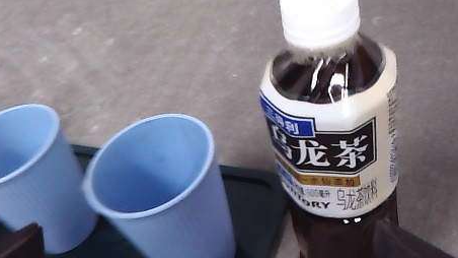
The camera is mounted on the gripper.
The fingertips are 19.7 centimetres off the tabletop.
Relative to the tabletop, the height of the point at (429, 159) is 0.0 centimetres.
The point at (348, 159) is 14.7 centimetres above the tabletop.
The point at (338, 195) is 12.3 centimetres above the tabletop.
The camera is 30.1 centimetres above the tabletop.
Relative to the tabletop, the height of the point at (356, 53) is 18.1 centimetres.
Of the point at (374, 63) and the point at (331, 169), the point at (374, 63) is higher.
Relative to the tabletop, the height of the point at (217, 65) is 0.0 centimetres.
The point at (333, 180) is 13.4 centimetres above the tabletop.
